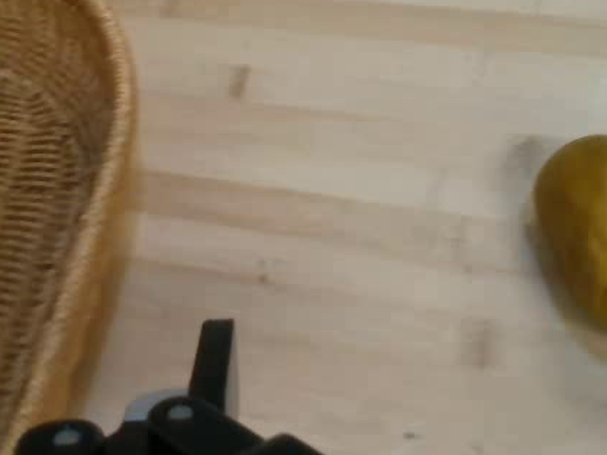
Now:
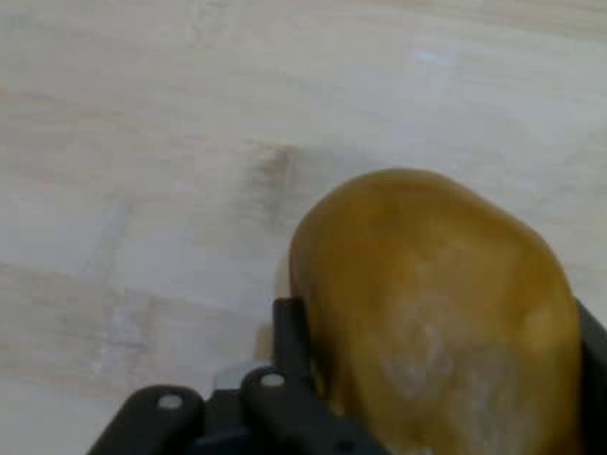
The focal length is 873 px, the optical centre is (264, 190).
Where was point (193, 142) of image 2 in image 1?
[475, 136]
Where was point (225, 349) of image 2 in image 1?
[506, 240]
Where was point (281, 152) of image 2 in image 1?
[528, 138]
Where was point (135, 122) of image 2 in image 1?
[441, 128]
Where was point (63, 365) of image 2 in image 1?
[417, 251]
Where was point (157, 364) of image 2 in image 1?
[469, 249]
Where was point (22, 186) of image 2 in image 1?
[382, 164]
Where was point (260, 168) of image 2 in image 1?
[515, 147]
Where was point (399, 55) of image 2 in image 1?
[591, 83]
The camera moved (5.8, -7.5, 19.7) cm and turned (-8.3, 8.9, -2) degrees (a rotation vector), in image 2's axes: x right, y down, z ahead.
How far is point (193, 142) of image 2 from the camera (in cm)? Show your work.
Same point in image 1: (475, 136)
Lens distortion: small
Without the rotation = (475, 136) rotated by (8.3, -8.9, 2) degrees = (342, 15)
Disparity in x = 342 − 193 = 149 px
Pixels from centre = 342 − 264 = 78 px
Depth = (focal length × move right − pixels from centre × move ahead) ÷ disparity = (873 × 5.8 − 78 × 19.7) ÷ 149 = (5063.4 − 1536.6) ÷ 149 = 3526.8 ÷ 149 = 23.7 cm
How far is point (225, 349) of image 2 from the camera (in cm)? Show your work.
Same point in image 1: (506, 240)
Lens distortion: small
Without the rotation = (506, 240) rotated by (8.3, -8.9, 2) degrees = (365, 119)
Disparity in y = 119 − 349 = -230 px
Pixels from centre = 119 − 190 = -71 px
Depth = (focal length × move down − pixels from centre × move ahead) ÷ disparity = (873 × (-7.5) − (-71) × 19.7) ÷ (-230) = (-6547.5 − (-1398.7)) ÷ (-230) = -5148.8 ÷ (-230) = 22.4 cm
